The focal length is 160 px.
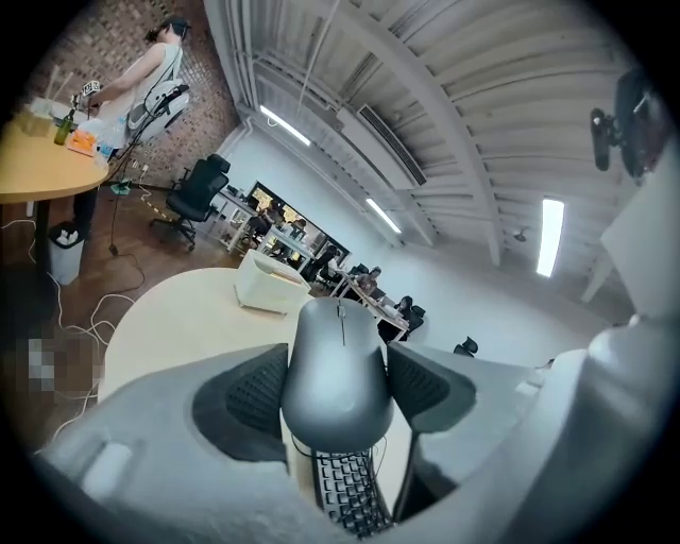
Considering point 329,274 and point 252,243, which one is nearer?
point 252,243

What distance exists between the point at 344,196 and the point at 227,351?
4.347m

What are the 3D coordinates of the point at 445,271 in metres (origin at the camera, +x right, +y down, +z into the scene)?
(2.343, 0.079, 3.130)

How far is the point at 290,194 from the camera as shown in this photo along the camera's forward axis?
396.7 cm

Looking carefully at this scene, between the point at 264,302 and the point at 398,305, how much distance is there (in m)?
2.732

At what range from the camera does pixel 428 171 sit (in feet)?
7.045

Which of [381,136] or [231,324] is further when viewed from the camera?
[381,136]

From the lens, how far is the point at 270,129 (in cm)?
278.6

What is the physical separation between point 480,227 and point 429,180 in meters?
1.268

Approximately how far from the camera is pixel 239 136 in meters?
2.788

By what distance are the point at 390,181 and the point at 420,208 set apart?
114.5 cm

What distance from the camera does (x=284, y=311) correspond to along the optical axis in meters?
0.508

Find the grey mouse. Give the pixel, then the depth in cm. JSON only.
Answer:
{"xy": [337, 363], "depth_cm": 7.8}

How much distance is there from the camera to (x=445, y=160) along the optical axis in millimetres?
1725

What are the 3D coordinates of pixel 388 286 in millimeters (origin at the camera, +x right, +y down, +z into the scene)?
(1351, 503, 4228)

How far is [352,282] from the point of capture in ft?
10.609

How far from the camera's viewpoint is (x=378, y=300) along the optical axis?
264.4 cm

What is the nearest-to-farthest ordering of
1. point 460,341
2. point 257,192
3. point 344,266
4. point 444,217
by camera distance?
point 460,341, point 444,217, point 257,192, point 344,266
